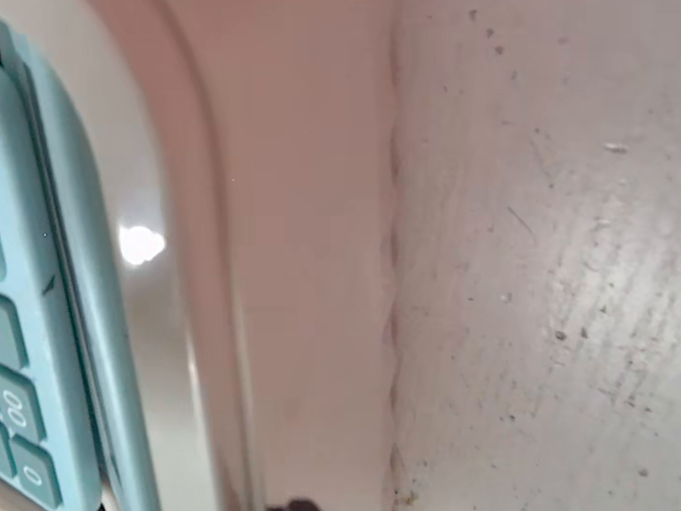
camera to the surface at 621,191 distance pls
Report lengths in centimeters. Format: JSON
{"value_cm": 20.4}

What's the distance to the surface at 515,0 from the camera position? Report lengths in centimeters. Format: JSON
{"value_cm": 18.8}

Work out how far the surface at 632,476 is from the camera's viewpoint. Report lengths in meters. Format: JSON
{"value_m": 0.246}

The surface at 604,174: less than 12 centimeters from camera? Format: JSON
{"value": false}

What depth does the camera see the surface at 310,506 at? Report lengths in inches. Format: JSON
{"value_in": 3.9}

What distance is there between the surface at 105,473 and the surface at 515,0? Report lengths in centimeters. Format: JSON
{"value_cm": 15.3}

